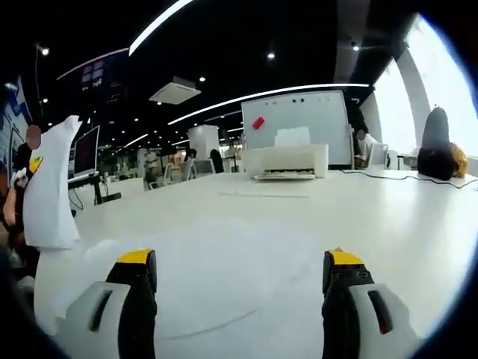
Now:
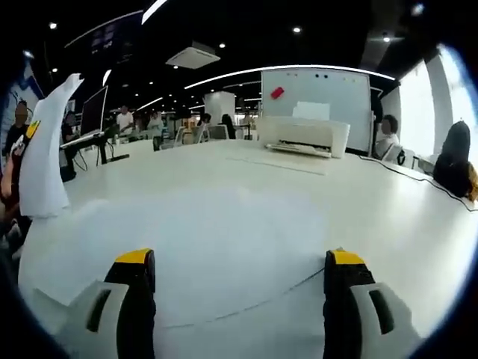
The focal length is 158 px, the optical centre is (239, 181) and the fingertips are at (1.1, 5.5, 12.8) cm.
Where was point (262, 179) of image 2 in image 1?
[253, 210]
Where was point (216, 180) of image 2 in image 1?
[212, 214]
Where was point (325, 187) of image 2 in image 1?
[312, 208]
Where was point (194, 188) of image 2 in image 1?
[194, 223]
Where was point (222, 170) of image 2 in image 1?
[215, 204]
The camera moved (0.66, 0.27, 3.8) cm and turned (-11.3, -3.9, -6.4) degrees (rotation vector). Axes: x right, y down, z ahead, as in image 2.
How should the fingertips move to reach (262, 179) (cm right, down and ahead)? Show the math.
Same point in image 1: (253, 210)
Lens distortion: small
Without the rotation = (253, 210) rotated by (11.3, 3.9, 6.4) degrees = (262, 181)
Shift in y = 181 - 179 = 2 px, too small to triangulate
Depth ≈ 29.9 cm
Right of the camera = (x - centre x) · depth / focal length = (262 - 239) · 29.9 / 158 = 4.4 cm
Down from the camera = (y - centre y) · depth / focal length = (179 - 181) · 29.9 / 158 = -0.4 cm
From the fingertips = (right, down, depth) - fingertips = (4.4, -0.4, 29.9) - (1.1, 5.5, 12.8) = (3.3, -5.9, 17.1) cm
Is that point where the fingertips would close? no
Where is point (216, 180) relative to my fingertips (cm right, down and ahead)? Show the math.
Same point in image 1: (212, 214)
Lens distortion: small
Without the rotation = (212, 214) rotated by (11.3, 3.9, 6.4) degrees = (222, 180)
Shift in x = 222 - 216 = 6 px, too small to triangulate
Depth ≈ 29.5 cm
Right of the camera = (x - centre x) · depth / focal length = (216 - 239) · 29.5 / 158 = -4.3 cm
Down from the camera = (y - centre y) · depth / focal length = (180 - 181) · 29.5 / 158 = -0.2 cm
From the fingertips = (right, down, depth) - fingertips = (-4.3, -0.2, 29.5) - (1.1, 5.5, 12.8) = (-5.4, -5.7, 16.7) cm
Is that point where the fingertips would close? no
